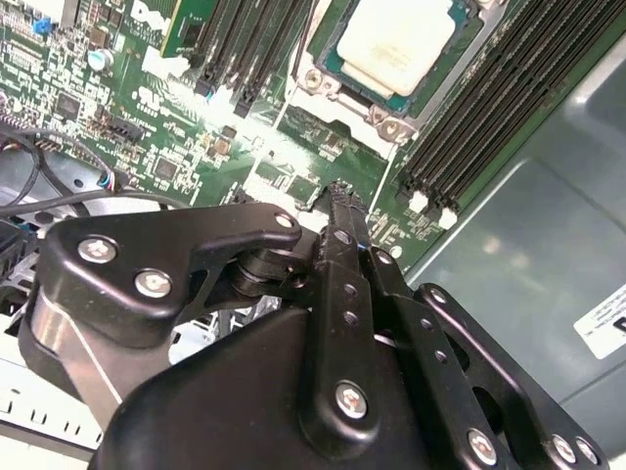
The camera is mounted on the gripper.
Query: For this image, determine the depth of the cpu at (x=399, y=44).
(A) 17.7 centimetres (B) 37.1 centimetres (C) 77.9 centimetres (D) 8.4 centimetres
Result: (A) 17.7 centimetres
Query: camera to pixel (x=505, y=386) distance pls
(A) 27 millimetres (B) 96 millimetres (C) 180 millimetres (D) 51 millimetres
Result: (B) 96 millimetres
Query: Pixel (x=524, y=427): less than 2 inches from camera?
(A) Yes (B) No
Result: (B) No
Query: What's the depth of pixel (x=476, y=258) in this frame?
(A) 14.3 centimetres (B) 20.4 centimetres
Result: (B) 20.4 centimetres
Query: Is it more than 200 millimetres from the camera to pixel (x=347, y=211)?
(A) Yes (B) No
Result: (B) No
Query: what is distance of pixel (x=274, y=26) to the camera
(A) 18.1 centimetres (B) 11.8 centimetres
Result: (A) 18.1 centimetres
